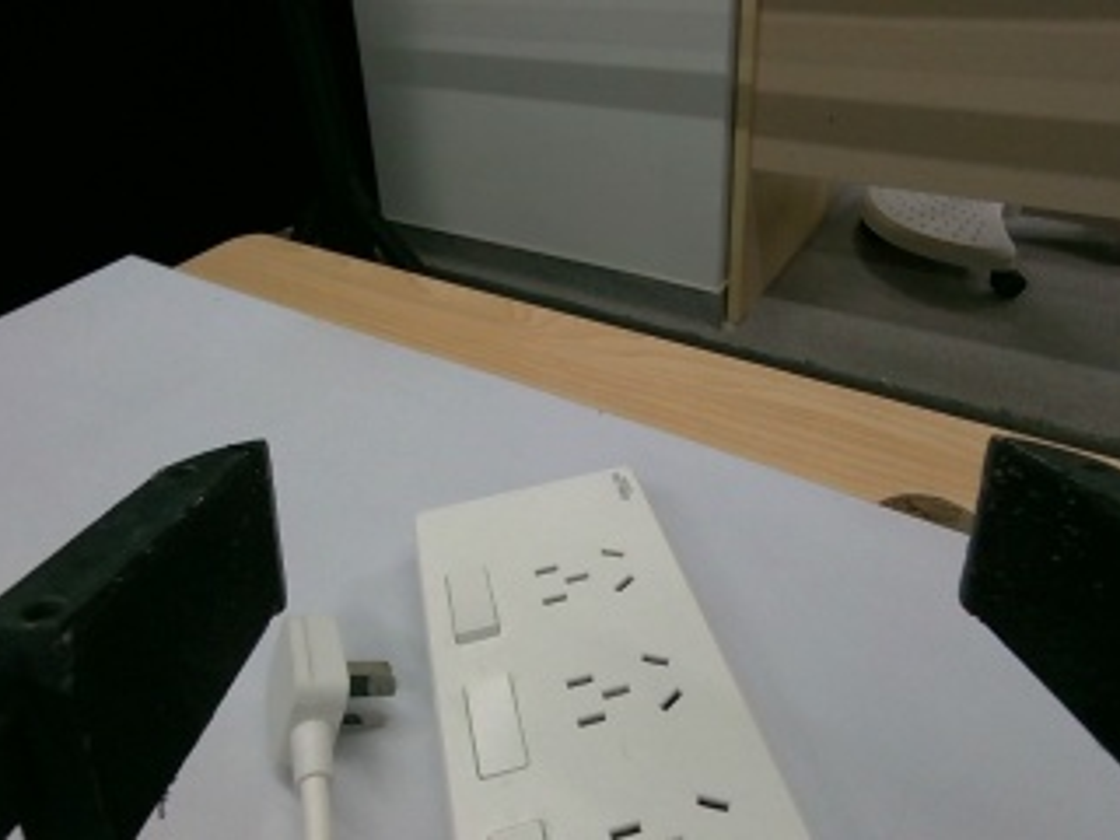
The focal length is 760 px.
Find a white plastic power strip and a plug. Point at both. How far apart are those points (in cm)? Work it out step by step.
White plastic power strip: at (603, 747), depth ≈ 20.5 cm
Plug: at (316, 680), depth ≈ 21.7 cm
Difference in the image plane ≈ 8.2 cm
Depth difference = 21.7 − 20.5 = 1.2 cm
Straight-line distance = √(difference in the image plane² + depth difference²) = √(8.2² + 1.2²) = 8.3 cm
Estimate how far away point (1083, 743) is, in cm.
21.9
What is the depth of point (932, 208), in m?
1.716
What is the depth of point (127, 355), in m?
0.446
